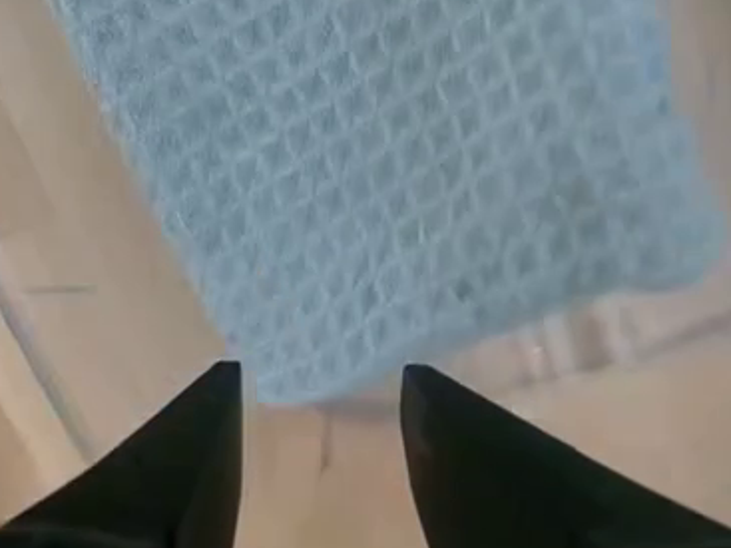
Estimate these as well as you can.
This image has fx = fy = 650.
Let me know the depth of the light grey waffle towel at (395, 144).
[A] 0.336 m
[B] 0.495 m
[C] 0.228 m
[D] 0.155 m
D
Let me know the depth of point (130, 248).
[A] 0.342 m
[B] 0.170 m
B
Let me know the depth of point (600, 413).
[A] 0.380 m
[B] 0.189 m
B
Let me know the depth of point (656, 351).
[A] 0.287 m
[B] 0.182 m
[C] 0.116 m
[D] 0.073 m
B
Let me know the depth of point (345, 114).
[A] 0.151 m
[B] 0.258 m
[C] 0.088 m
A
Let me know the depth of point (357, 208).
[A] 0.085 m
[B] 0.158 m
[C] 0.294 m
B
